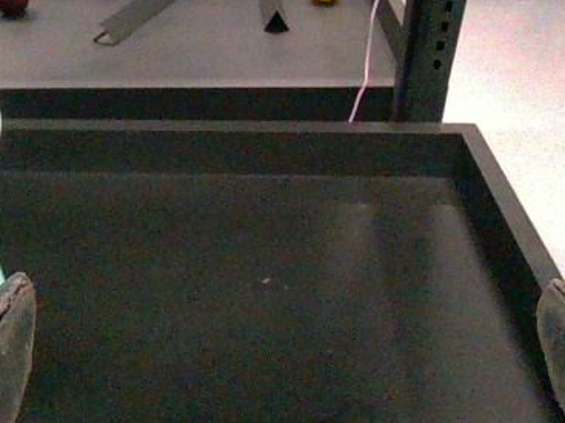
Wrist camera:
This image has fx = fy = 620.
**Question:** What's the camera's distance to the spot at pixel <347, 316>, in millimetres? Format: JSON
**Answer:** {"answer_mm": 635}

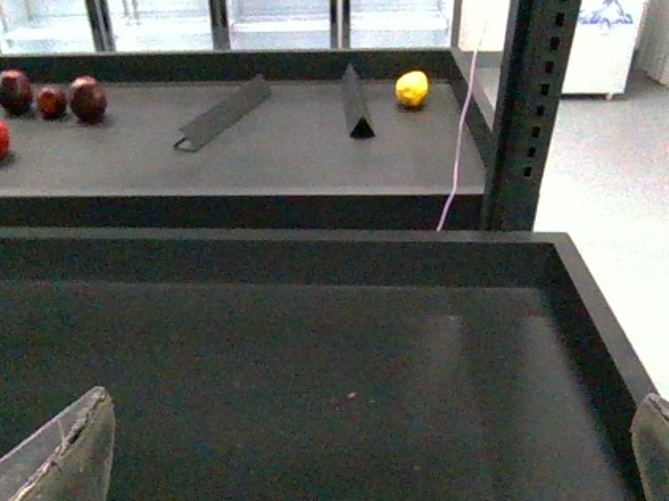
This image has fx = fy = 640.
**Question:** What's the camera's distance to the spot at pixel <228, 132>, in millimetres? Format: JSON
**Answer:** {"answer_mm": 1255}

